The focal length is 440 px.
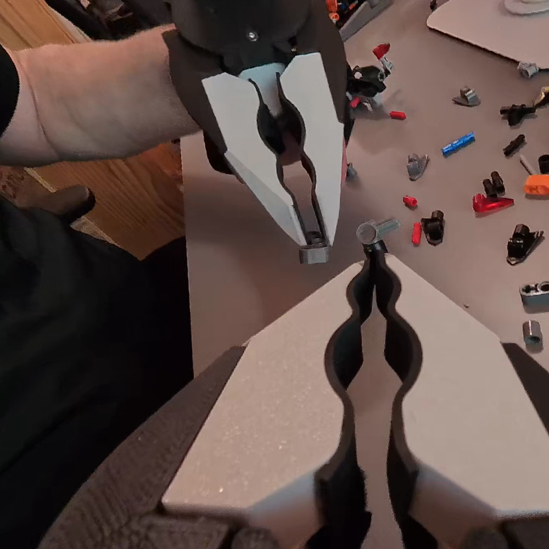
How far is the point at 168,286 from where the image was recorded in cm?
43.6

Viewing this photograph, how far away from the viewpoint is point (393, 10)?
0.530 m

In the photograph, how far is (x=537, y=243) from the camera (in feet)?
0.674

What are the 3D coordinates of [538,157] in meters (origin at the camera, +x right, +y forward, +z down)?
(0.159, 0.245, -0.071)

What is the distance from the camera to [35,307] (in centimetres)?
29.8

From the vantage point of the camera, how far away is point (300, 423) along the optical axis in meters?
0.076

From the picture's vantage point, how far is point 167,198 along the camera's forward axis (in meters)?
0.941

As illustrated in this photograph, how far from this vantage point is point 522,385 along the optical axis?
7.5 centimetres

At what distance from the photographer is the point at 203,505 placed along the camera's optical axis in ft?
0.215

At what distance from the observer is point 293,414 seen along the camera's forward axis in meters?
0.078

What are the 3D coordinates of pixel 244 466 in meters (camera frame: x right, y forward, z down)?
(-0.004, 0.070, 0.030)
